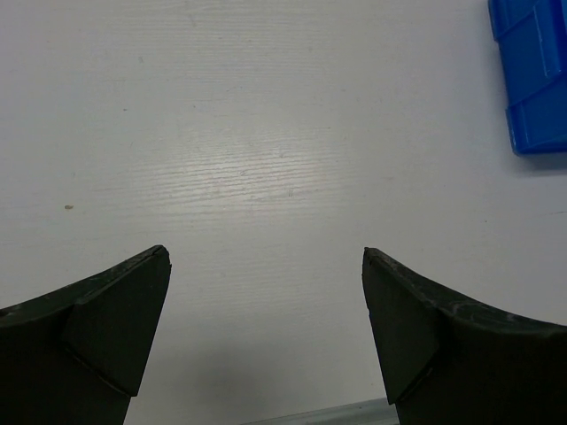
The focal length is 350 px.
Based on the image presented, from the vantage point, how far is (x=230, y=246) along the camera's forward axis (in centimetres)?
32.2

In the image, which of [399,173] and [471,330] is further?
[399,173]

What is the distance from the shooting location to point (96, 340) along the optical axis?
91mm

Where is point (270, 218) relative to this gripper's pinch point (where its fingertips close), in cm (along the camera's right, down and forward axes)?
(-0.1, -1.4, 18.1)

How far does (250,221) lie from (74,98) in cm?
19.7

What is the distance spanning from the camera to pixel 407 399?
9.7 cm

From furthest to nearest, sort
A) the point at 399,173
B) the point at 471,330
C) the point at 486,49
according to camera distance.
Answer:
1. the point at 486,49
2. the point at 399,173
3. the point at 471,330

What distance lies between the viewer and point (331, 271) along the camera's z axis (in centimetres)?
33.3

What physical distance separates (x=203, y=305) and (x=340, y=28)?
31.1 cm

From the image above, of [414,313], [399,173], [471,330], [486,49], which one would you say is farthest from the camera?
[486,49]

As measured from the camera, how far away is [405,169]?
0.356m

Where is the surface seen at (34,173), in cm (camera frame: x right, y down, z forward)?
(-21.4, -3.8, 30.4)

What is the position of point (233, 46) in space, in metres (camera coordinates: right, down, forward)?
(-0.043, -0.168, 0.343)

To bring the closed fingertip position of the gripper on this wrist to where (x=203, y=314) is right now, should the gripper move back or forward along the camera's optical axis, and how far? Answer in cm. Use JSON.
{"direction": "forward", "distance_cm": 16.3}

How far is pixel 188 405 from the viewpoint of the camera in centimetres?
30.2

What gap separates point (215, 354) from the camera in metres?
0.310

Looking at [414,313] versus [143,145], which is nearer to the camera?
[414,313]

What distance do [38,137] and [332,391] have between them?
1.159 ft

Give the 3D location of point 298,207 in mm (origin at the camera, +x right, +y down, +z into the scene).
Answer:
(20, -8, 335)

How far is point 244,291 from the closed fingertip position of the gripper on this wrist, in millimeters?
180

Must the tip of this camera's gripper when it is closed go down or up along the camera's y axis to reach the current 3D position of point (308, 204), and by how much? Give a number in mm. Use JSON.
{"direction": "up", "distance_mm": 28}

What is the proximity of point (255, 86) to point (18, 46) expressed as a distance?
0.715 ft

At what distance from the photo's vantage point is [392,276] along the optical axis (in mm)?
109

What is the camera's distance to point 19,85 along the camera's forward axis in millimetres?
310

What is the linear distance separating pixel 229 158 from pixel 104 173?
0.113 metres

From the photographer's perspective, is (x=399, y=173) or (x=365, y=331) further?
(x=399, y=173)

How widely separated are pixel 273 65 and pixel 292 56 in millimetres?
23
